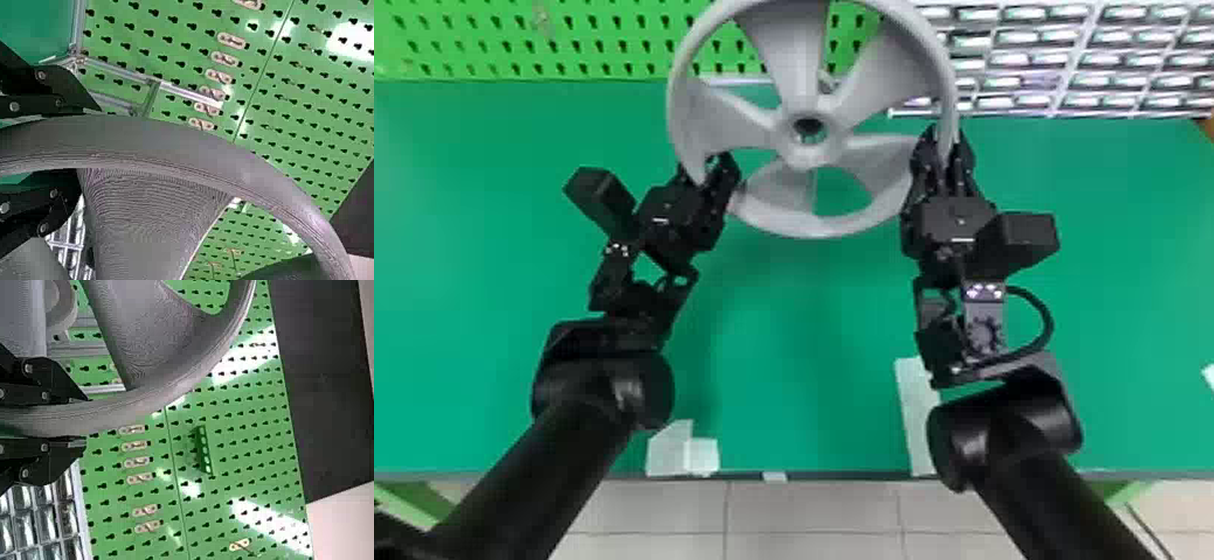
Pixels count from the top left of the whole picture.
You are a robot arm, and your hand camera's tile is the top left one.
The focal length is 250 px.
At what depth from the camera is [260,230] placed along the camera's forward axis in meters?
0.97

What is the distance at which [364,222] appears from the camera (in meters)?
1.07

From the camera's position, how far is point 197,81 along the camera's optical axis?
2.324ft

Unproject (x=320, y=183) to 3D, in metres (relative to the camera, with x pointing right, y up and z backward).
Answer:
(0.481, -0.157, -0.872)

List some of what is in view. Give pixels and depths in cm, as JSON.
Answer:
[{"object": "metal stand", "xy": [183, 93], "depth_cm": 70.4}]

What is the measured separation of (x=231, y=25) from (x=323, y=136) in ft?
1.50

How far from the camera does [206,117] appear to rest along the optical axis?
0.76m

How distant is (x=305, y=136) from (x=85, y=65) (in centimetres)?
68.3

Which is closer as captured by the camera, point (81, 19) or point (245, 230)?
point (81, 19)

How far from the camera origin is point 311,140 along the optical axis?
2.602ft

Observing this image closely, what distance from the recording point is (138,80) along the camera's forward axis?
68.8 cm

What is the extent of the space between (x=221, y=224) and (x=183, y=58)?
0.62 metres

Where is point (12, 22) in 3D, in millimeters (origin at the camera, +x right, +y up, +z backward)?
(-277, 187, -418)

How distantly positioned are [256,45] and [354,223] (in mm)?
933

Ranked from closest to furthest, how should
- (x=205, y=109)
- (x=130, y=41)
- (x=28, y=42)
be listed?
(x=28, y=42) → (x=130, y=41) → (x=205, y=109)

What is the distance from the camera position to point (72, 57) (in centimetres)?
63.0

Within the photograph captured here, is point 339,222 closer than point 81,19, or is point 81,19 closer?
point 81,19

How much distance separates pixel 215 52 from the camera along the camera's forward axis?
26.50 inches
